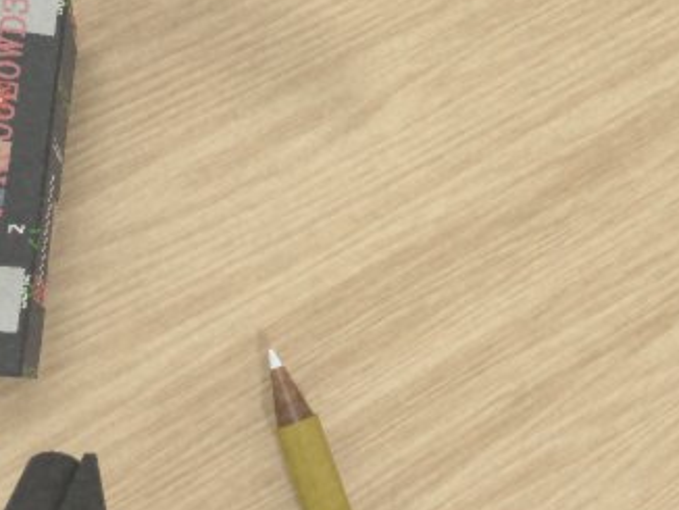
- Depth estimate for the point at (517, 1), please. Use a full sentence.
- The depth of the point at (517, 1) is 23.1 centimeters.
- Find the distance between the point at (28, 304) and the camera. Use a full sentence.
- The camera sees the point at (28, 304) at a depth of 17.0 centimeters.
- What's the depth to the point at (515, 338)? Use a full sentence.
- Measured from the camera, the point at (515, 338) is 21.6 centimeters away.
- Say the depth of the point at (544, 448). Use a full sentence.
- From the lens, the point at (544, 448) is about 21.4 centimeters away.
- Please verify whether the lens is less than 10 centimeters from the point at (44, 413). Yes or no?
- No.
